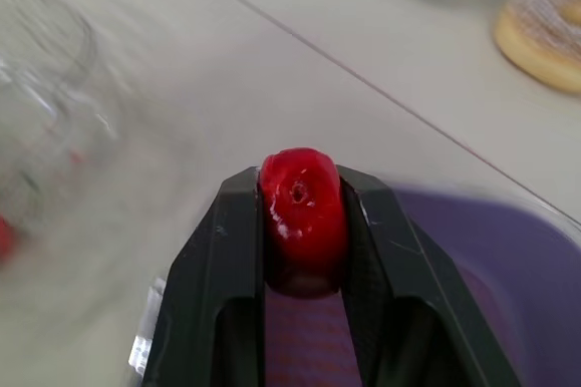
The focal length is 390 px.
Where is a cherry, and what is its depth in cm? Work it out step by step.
Location: (302, 213)
Endpoints: (299, 149), (310, 298)
Apparent size = √((310 - 299)² + (298 - 149)²) = 149 px
Actual size ≈ 2.9 cm
Distance from the camera = focal length · actual size / apparent size = 390 · 2.9 / 149 = 7.6 cm
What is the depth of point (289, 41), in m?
0.294
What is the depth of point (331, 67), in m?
0.279
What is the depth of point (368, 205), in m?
0.071
